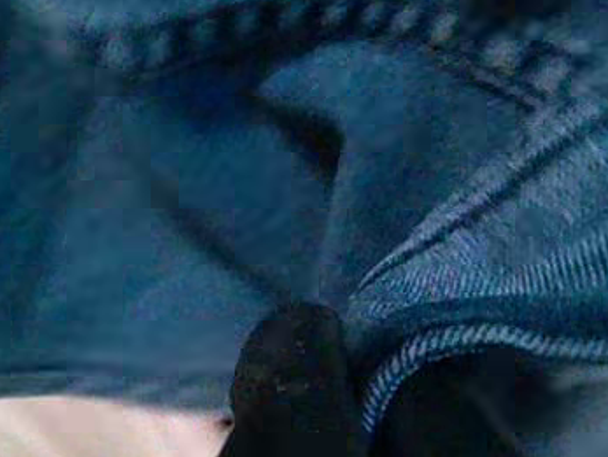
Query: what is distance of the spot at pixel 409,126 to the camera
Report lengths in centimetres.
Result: 9.6 cm.
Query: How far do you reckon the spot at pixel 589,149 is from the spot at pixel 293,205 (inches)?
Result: 2.1 in.
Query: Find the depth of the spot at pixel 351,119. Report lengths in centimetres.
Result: 9.9 cm.
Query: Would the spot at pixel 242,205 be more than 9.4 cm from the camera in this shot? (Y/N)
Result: Y.
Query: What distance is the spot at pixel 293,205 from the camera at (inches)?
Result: 4.6 in.
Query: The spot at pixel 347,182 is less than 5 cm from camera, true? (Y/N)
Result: N.
